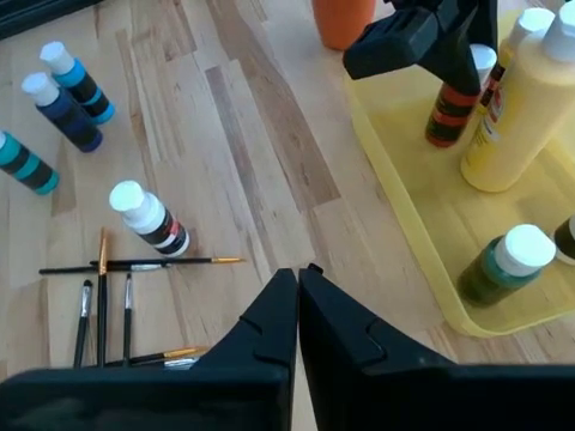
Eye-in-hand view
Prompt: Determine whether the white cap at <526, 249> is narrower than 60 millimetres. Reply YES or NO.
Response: YES

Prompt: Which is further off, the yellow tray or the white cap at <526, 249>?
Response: The yellow tray lies farther out.

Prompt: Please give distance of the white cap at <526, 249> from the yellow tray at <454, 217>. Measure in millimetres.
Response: Around 122 millimetres.

